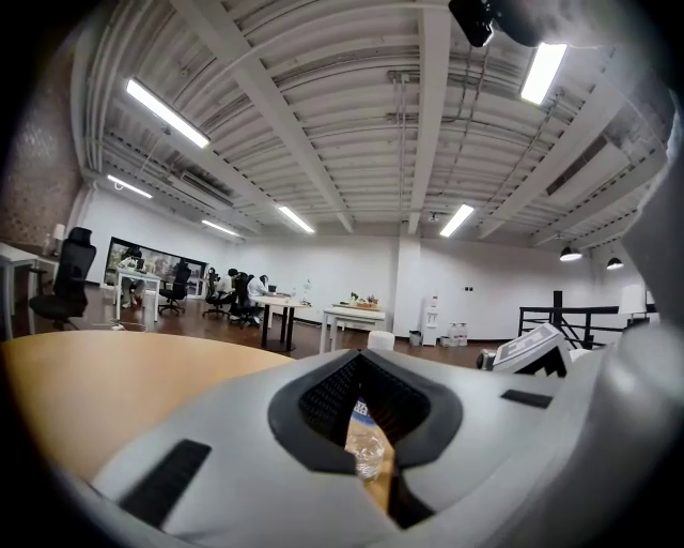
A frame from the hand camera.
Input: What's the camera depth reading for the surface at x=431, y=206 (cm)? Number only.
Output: 287
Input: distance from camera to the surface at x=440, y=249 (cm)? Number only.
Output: 350
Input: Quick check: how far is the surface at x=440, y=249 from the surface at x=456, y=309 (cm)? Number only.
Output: 145
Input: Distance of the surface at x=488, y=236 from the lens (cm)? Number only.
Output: 330
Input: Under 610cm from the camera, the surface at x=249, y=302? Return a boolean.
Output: true
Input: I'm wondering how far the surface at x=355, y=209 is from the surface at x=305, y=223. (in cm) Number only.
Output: 112
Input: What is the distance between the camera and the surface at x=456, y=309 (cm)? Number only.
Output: 324
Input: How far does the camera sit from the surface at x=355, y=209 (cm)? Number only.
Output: 337
